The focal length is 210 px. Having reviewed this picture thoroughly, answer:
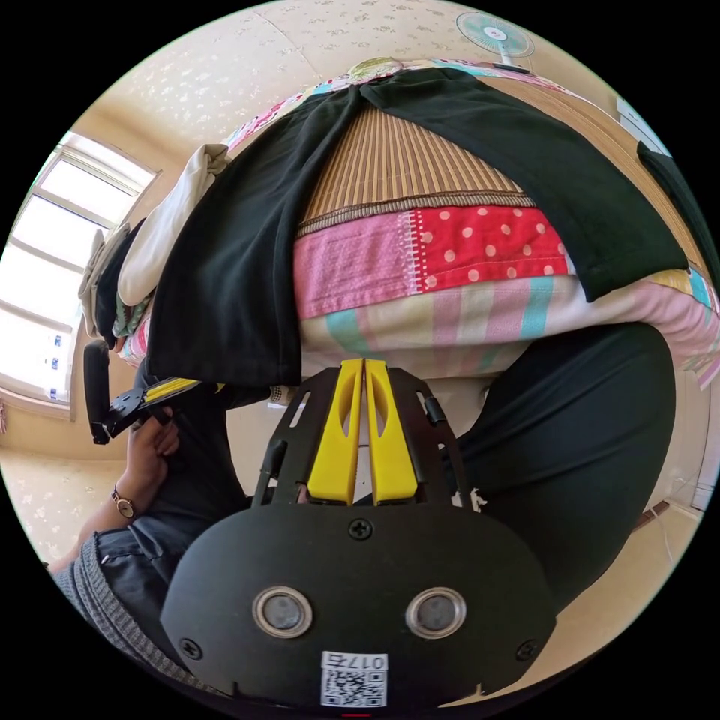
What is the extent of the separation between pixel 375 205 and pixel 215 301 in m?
0.190

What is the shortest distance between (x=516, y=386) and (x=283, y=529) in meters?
0.217

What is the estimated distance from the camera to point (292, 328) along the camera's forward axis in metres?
0.184

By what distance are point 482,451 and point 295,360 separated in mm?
179

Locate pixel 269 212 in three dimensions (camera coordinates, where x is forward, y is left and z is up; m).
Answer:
(0.188, 0.099, 0.176)

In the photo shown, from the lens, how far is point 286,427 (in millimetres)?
78

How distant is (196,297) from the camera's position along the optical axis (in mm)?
206

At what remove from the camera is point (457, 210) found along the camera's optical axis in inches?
4.56

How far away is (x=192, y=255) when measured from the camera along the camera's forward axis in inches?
8.46

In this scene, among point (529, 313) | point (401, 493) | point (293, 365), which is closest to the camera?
point (401, 493)

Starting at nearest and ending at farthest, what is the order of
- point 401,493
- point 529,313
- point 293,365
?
point 401,493, point 529,313, point 293,365

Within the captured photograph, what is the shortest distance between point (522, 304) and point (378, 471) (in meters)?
0.149

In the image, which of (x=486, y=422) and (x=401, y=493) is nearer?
(x=401, y=493)

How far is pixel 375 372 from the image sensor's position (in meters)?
0.109

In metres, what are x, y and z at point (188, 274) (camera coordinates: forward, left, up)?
(0.212, 0.226, 0.126)

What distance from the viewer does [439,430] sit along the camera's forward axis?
77mm

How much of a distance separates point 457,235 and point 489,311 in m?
0.059

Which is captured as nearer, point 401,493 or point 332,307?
point 401,493

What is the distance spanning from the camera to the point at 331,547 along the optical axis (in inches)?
1.58

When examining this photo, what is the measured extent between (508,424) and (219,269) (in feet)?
1.064

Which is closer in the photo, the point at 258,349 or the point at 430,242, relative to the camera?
the point at 430,242

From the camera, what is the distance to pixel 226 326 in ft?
0.638

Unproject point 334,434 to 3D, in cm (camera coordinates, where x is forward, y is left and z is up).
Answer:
(7.6, 0.8, -2.5)
